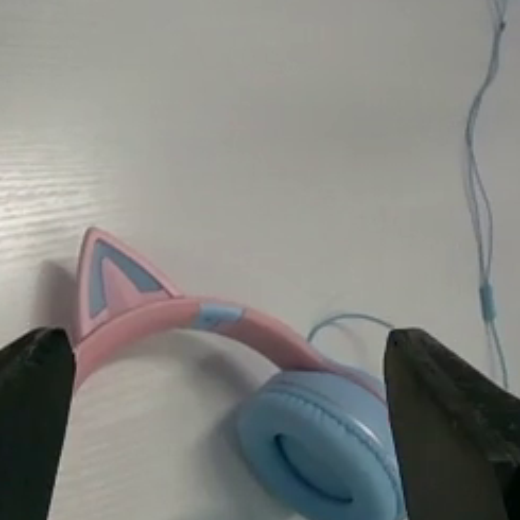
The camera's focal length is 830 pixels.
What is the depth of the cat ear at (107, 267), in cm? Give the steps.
True size ≈ 4.0 cm
Edge pixels: (91, 228), (126, 310)
Size in pixels = sqrt((126 - 91)^2 + (310 - 228)^2) = 89 px
Distance from the camera = focal length * true size / size in pixels = 830 * 4.0 / 89 = 37.3 cm
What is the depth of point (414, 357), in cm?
12.6
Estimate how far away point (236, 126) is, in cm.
47.3
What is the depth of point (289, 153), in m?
0.494
